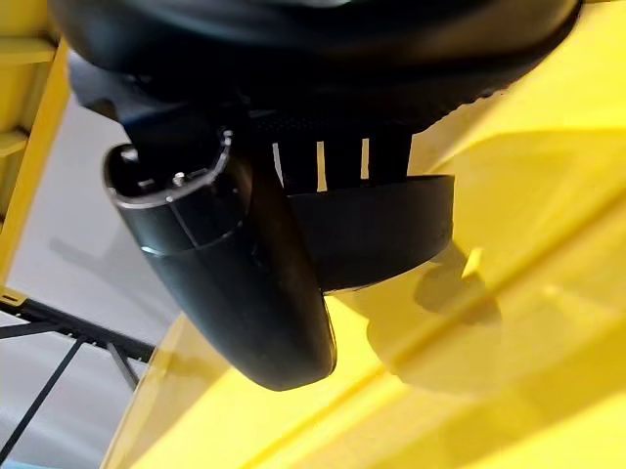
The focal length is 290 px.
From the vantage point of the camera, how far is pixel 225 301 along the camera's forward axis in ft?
0.203

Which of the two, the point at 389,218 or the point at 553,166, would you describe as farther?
the point at 553,166

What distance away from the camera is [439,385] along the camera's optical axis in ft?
0.386

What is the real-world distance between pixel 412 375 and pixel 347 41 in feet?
0.413

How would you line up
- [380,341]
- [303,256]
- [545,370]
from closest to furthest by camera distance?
[303,256], [545,370], [380,341]

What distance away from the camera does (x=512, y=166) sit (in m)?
0.146

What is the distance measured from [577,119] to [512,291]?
3.50 inches

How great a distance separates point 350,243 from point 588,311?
8.8 centimetres

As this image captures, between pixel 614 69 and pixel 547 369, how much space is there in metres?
0.143

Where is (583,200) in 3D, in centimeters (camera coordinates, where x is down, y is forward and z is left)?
(-1.6, 11.4, -10.5)

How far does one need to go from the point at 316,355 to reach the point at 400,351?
0.235ft

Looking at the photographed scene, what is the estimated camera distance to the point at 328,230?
7.3 centimetres

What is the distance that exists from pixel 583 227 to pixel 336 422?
0.132m

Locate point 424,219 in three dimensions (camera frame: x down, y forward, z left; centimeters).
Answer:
(-0.7, 8.0, -3.1)

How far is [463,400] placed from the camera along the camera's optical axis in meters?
0.110

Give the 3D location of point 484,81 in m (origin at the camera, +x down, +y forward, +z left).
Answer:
(-0.033, 0.061, -0.036)

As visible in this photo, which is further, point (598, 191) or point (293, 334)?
point (598, 191)

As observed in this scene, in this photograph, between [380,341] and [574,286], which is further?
[380,341]

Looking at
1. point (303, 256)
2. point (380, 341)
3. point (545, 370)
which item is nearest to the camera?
point (303, 256)

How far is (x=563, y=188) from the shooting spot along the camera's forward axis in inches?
4.81

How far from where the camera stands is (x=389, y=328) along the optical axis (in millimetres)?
145

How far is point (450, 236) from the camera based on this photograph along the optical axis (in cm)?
9.2

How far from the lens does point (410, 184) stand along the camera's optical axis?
0.076 meters
